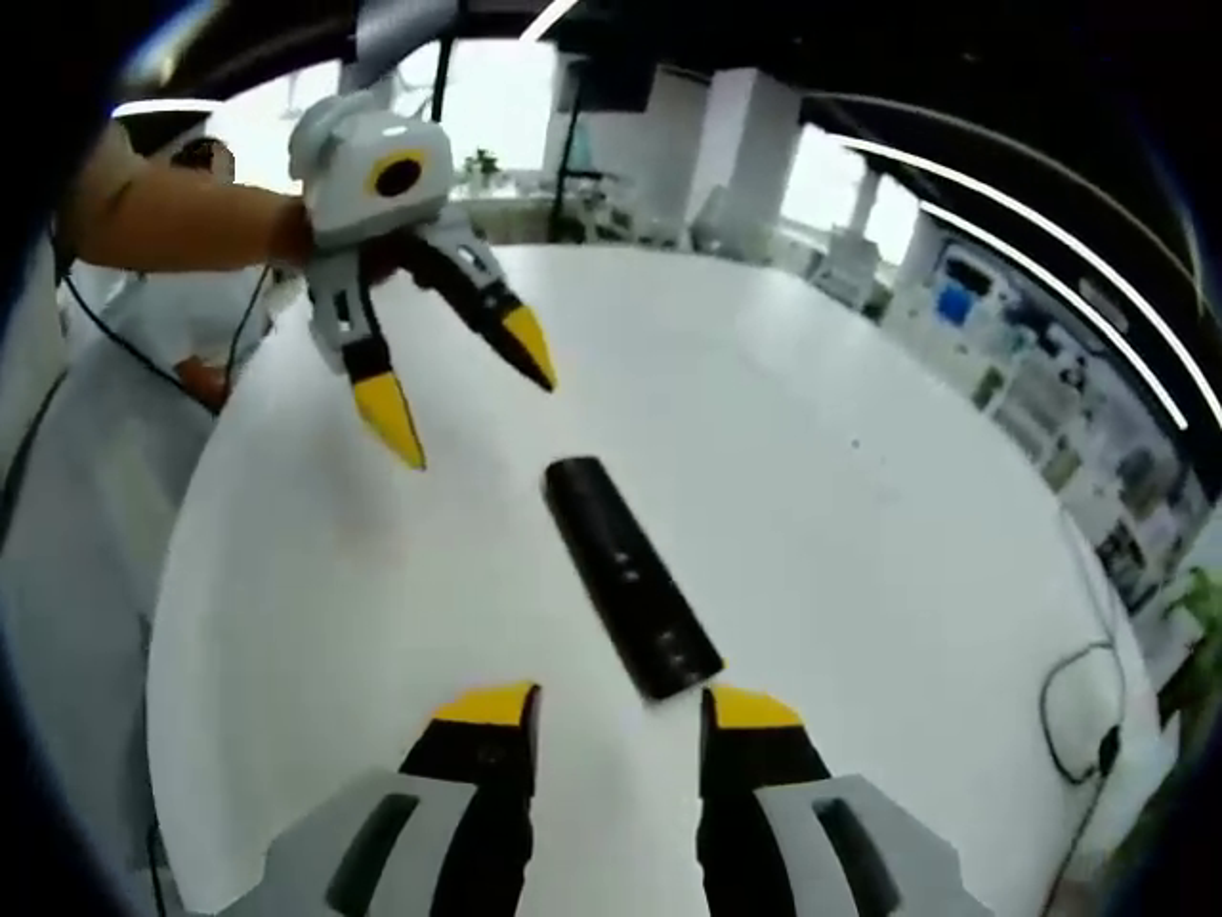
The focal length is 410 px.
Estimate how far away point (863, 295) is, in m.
2.121
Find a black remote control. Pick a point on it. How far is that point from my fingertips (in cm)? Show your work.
Where the fingertips would meet: at (646, 653), depth ≈ 12.8 cm
Black remote control: at (669, 654), depth ≈ 17.8 cm
Forward = object depth - fingertip depth = 17.8 - 12.8 = 5.0 cm
Right of the fingertips ≈ 1.5 cm
Down from the fingertips ≈ 2.2 cm
Straight-line distance = sqrt(forward^2 + right^2 + down^2) = sqrt(5.0^2 + 1.5^2 + 2.2^2) = 5.7 cm
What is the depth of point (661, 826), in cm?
12.8
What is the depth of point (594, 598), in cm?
20.6
